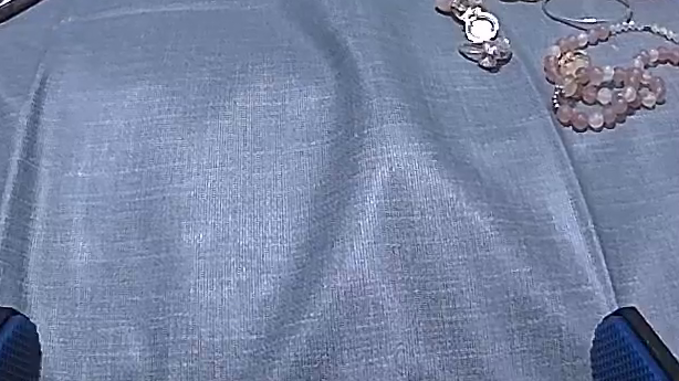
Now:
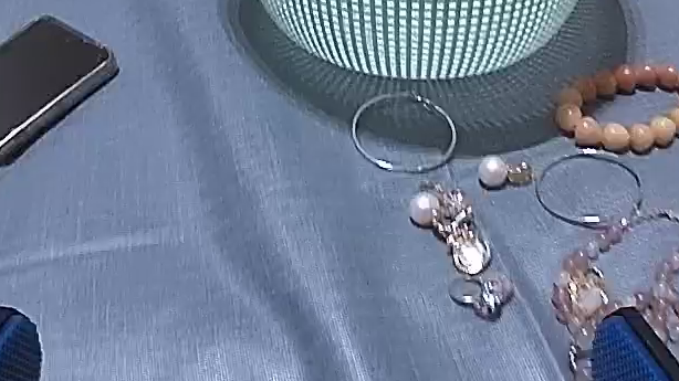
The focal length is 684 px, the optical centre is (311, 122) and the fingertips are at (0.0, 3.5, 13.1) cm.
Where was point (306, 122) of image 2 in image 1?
out of view
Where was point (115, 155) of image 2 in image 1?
out of view
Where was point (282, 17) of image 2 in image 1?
out of view
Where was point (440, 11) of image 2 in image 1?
out of view
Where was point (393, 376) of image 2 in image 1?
[404, 84]
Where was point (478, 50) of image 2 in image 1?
out of view
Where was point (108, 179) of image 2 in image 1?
out of view
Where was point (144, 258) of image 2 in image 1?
[217, 15]
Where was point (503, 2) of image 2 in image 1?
out of view
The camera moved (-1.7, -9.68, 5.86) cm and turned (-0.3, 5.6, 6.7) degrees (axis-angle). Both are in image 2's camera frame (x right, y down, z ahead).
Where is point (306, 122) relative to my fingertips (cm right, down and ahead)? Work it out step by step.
Match in image 1: out of view, so can't triangulate
Depth by eye ≈ 29.7 cm
Right of the camera = (x − centre x) × depth / focal length = (306 − 311) × 29.7 / 684 = -0.2 cm
Down from the camera = (y − centre y) × depth / focal length = (122 − 122) × 29.7 / 684 = 0.0 cm
Offset = (right, down, depth) − fingertips = (-0.2, 0.0, 29.7) − (0.0, 3.5, 13.1) = (-0.2, -3.5, 16.6) cm
Is that point where the fingertips would close? no
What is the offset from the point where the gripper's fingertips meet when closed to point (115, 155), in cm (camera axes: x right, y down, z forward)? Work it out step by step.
Match in image 1: out of view, so can't triangulate
Depth by eye ≈ 29.7 cm
Right of the camera ≈ -8.8 cm
Down from the camera ≈ 1.5 cm
Offset = (right, down, depth) − fingertips = (-8.8, 1.5, 29.7) − (0.0, 3.5, 13.1) = (-8.8, -2.0, 16.6) cm
Is that point where the fingertips would close? no
